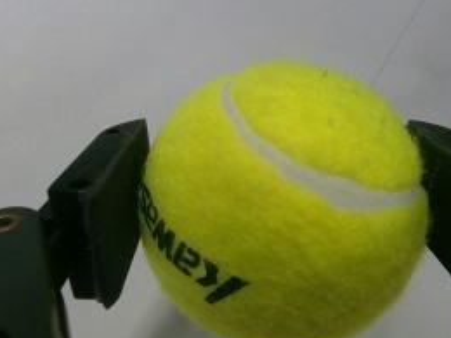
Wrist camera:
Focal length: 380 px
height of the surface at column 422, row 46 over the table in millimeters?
0

